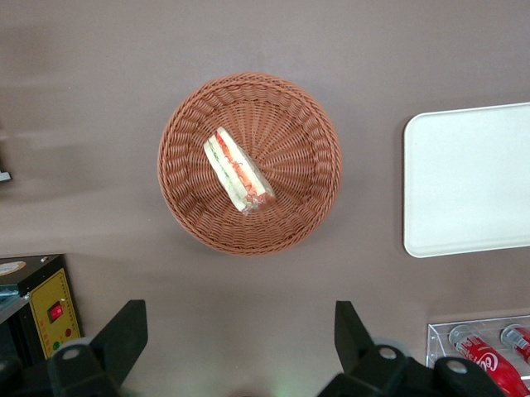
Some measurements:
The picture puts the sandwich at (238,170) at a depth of 0.470 m.
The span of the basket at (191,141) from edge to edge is 0.289 m.
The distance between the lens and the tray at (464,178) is 0.577 m.
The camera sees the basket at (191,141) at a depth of 0.539 m.
